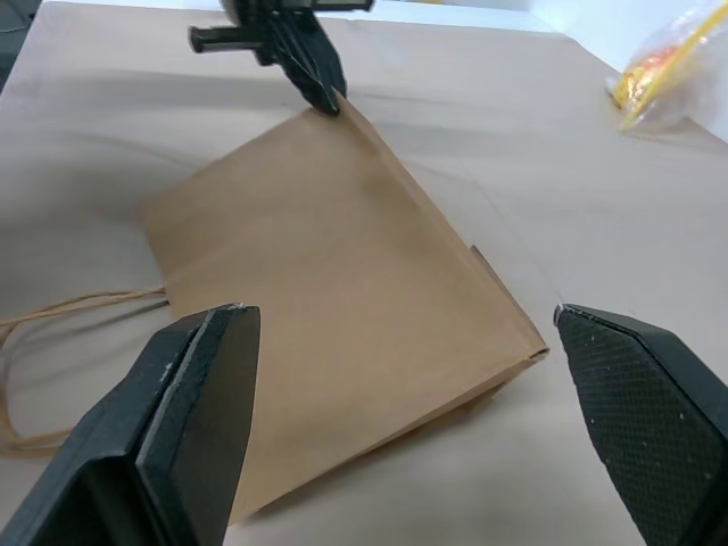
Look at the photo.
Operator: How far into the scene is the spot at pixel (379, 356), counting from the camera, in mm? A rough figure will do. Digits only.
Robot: 182
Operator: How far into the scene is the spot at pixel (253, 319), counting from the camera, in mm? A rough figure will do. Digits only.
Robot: 96
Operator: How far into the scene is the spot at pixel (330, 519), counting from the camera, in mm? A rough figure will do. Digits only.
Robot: 171
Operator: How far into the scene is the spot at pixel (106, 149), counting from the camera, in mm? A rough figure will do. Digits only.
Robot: 338
